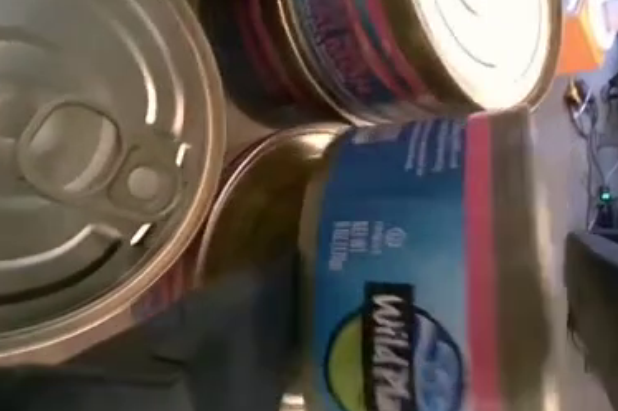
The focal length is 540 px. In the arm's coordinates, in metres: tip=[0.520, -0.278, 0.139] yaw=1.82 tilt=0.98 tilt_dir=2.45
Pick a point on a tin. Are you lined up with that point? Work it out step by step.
Tin: pixel (407, 284)
Spot straight below the gripper: (280, 252)
Offset right in the image ≈ -0.022 m (measured parallel to the ground, though from here the point appears right of the landing spot)
Offset up in the image ≈ -0.005 m
Image right, in the arm's axes = (cos(yaw), sin(yaw)) = (cos(1.82), sin(1.82)) = (-0.247, 0.969)
Image up, in the arm's axes = (-sin(yaw), cos(yaw)) = (-0.969, -0.247)
Move = offset right × image right + offset up × image up = -0.022 × (-0.247, 0.969) + (-0.005) × (-0.969, -0.247) = (0.010, -0.020) m
Target = tip + move = (0.520, -0.278) + (0.010, -0.020) = (0.530, -0.298) m
Length of the move = √(0.010² + (-0.020)²) = 0.022 m
Lined up (within 0.02 m)? 0.022 ≥ 0.02, so no
